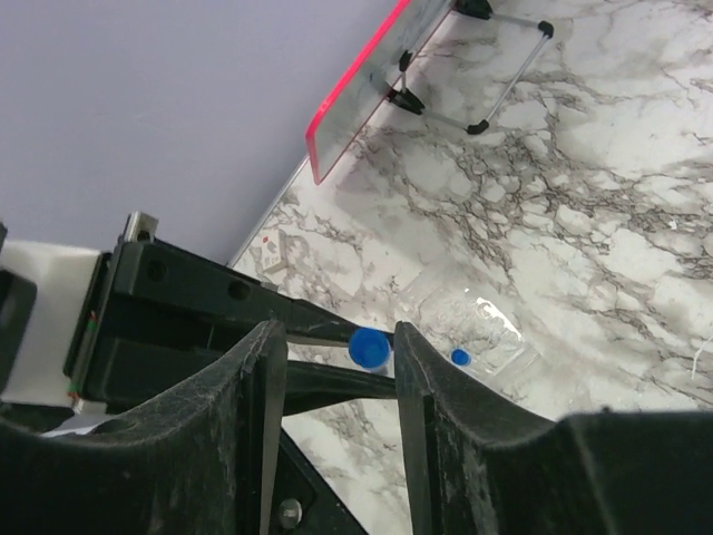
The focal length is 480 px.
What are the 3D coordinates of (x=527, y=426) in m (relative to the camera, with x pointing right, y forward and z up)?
(0.025, 0.071, -0.023)

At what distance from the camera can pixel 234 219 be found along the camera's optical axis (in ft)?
2.433

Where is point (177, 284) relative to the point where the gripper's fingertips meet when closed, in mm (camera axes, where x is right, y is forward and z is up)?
(-62, 33, 13)

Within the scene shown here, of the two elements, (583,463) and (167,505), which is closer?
(583,463)

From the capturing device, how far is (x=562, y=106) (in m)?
0.524

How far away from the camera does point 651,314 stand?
0.407 m

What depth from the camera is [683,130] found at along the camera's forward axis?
44.7 cm

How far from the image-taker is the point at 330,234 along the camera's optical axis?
0.637m

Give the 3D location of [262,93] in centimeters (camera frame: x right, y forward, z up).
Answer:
(-13.2, 67.6, 24.4)

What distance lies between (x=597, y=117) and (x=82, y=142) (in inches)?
22.54

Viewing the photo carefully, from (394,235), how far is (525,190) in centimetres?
15.6

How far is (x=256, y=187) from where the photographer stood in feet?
2.428

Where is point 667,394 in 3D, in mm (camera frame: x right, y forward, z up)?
(247, 381, -100)

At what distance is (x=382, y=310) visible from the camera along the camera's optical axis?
0.552m

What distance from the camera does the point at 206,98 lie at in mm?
630

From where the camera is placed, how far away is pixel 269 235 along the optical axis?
2.255ft

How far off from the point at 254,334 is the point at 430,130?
1.743 feet

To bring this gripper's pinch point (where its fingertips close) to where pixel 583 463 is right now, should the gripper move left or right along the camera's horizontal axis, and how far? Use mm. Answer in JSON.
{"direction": "right", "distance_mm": 21}

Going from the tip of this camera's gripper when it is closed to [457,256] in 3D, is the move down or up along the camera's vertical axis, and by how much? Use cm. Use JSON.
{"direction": "up", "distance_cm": 3.1}

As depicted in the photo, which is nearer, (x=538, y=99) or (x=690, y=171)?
(x=690, y=171)

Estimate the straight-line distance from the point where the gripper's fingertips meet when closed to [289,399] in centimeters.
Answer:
9.8

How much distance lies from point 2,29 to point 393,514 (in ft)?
1.998

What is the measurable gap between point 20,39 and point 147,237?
0.445 m

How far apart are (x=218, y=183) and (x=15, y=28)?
0.287 metres

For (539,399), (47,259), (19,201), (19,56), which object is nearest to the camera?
(47,259)

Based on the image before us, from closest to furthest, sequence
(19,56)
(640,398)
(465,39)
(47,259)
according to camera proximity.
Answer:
(47,259), (640,398), (19,56), (465,39)

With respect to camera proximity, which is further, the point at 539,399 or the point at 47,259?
the point at 539,399
